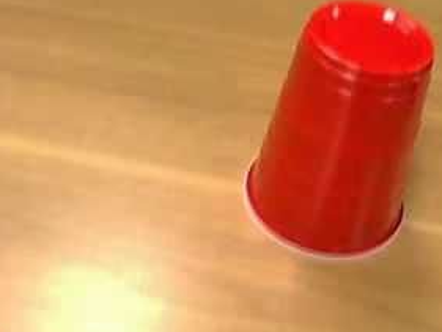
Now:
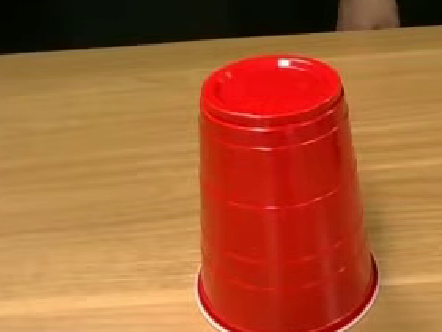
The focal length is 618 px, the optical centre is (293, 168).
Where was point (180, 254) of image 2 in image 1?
[234, 147]
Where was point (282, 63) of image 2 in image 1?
[386, 16]
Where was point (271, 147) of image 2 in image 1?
[354, 94]
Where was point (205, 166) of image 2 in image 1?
[291, 88]
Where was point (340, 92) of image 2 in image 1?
[429, 62]
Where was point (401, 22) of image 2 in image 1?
out of view
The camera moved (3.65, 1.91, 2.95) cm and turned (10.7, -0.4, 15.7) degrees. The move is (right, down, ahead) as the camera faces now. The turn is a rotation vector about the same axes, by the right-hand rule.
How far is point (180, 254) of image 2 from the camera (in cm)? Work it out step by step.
In image 1: (234, 147)
Lens distortion: small
Corrected for the turn = (234, 147) rotated by (-10.7, 0.4, -15.7) degrees = (250, 278)
Parallax in x = 250 - 180 = 70 px
Pixels from centre = 250 - 293 = -43 px
Depth = (focal length × move right - pixels from centre × move ahead) / parallax = (618 × 3.65 - (-43) × 2.95) / 70 = (2255.7 - (-126.85)) / 70 = 2382.55 / 70 = 34.0 cm
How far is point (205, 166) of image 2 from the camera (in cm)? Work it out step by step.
In image 1: (291, 88)
Lens distortion: small
Corrected for the turn = (291, 88) rotated by (-10.7, 0.4, -15.7) degrees = (290, 205)
Parallax in x = 290 - 205 = 85 px
Pixels from centre = 290 - 293 = -3 px
Depth = (focal length × move right - pixels from centre × move ahead) / parallax = (618 × 3.65 - (-3) × 2.95) / 85 = (2255.7 - (-8.85)) / 85 = 2264.55 / 85 = 26.6 cm
